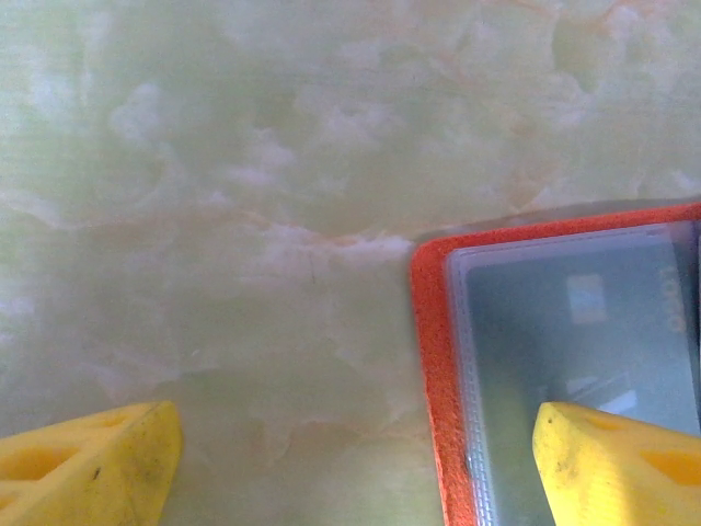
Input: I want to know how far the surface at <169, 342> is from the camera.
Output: Roughly 9.6 cm from the viewpoint.
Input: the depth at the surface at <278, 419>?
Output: 9.7 cm or so.
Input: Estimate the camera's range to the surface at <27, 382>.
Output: The surface at <27, 382> sits about 9.2 cm away.
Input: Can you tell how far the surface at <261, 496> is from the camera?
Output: Estimated at 9.6 cm.
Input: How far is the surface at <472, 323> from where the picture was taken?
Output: Maybe 10.1 cm.
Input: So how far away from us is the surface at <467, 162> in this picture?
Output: I'd estimate 10.7 cm.
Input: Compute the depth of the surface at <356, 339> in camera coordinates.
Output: Estimated at 10.1 cm.
